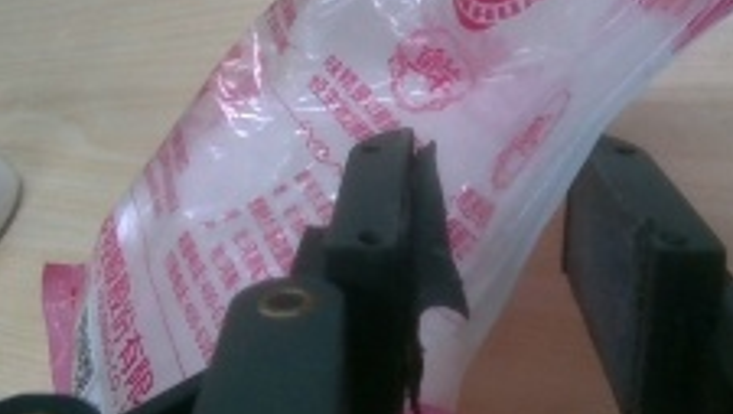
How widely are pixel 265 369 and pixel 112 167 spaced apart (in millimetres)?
253

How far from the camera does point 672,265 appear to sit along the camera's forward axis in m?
0.070

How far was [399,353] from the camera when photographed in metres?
0.076

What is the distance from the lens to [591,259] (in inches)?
3.53

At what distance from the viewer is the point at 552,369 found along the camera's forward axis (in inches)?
6.53

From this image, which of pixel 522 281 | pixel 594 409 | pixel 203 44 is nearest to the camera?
pixel 594 409

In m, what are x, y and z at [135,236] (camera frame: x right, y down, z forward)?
(-0.049, 0.006, 0.157)

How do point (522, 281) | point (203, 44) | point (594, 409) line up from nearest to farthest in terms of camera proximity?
point (594, 409) < point (522, 281) < point (203, 44)

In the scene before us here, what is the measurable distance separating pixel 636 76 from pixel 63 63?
35.4 centimetres

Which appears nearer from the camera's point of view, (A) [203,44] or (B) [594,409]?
(B) [594,409]

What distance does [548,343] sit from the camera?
0.170 m

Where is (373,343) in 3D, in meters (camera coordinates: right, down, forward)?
(0.001, 0.014, 0.075)

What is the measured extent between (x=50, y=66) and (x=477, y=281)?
1.157 feet

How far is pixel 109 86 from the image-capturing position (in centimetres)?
34.2

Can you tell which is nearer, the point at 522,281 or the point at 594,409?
the point at 594,409

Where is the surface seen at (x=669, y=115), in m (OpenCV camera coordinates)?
(0.088, -0.026, 0.197)

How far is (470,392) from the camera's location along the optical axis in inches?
6.71

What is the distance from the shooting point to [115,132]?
311 mm

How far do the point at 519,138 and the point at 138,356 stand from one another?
3.05 inches

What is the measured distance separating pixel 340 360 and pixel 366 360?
0.60 inches

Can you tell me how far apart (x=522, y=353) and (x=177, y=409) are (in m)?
0.119

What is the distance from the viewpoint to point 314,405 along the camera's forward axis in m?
0.056
